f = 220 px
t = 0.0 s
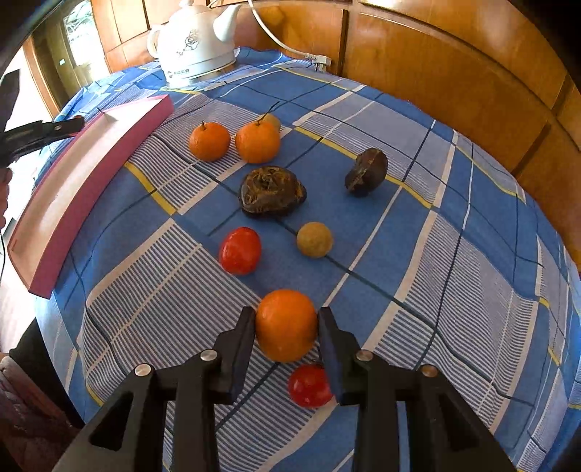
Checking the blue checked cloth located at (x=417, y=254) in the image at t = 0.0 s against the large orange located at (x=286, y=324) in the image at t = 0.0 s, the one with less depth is the large orange.
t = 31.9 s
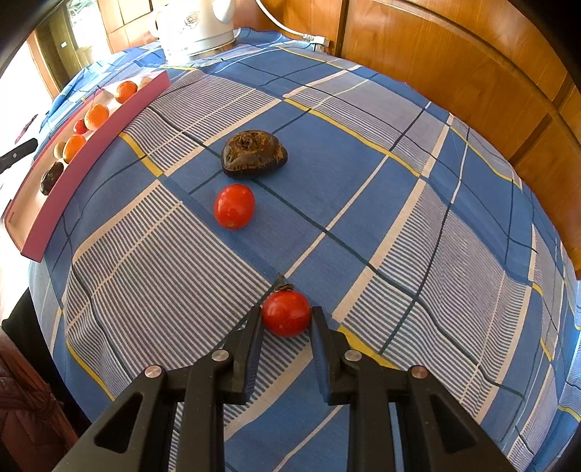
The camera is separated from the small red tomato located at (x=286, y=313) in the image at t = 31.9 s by 11 centimeters.
